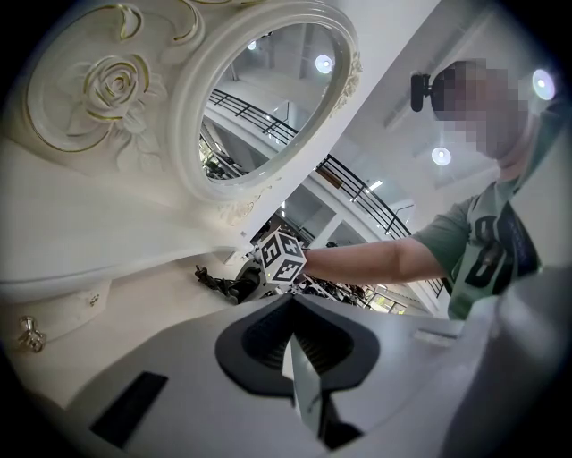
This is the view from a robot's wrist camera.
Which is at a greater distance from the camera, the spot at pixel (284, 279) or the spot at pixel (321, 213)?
spot at pixel (321, 213)
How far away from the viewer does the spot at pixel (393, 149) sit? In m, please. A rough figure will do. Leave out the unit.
3.4
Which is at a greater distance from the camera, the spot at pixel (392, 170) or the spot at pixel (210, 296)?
spot at pixel (392, 170)
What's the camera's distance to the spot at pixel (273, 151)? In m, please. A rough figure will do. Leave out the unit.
3.2
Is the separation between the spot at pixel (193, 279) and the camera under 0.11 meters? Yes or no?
No
